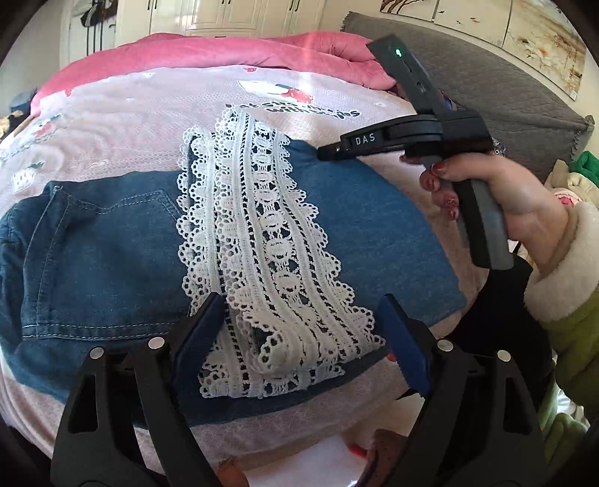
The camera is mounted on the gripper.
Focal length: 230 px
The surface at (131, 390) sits 4.8 centimetres from the camera.
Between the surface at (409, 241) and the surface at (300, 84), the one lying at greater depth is the surface at (300, 84).
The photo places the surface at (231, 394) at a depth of 8.2 centimetres.
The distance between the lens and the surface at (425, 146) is 13.4 centimetres.
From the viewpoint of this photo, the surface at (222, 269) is 11.4 centimetres away.
